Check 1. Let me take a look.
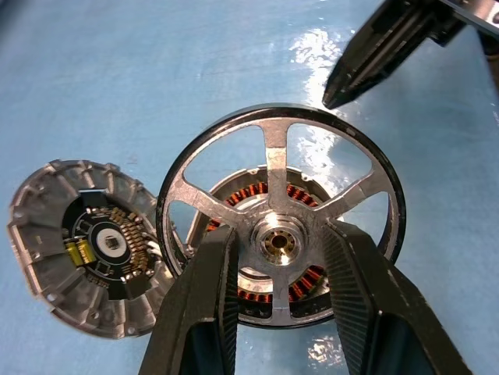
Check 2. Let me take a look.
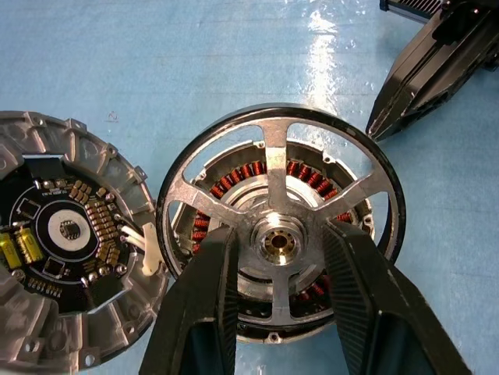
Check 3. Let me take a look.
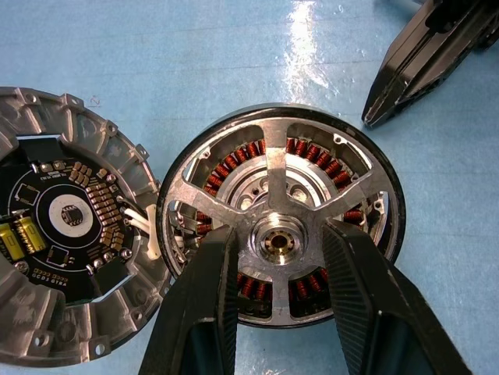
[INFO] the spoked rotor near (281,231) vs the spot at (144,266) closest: spoked rotor near (281,231)
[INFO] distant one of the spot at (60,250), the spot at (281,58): spot at (281,58)
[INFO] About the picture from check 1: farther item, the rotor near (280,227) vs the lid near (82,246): lid
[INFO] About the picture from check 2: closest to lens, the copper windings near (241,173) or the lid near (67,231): lid
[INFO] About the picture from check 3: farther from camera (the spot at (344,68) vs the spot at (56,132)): spot at (344,68)
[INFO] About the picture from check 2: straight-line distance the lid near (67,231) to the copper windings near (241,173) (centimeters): 7.5
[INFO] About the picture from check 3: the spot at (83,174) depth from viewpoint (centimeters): 11.8
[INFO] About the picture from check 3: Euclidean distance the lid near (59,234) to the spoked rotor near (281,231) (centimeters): 7.3
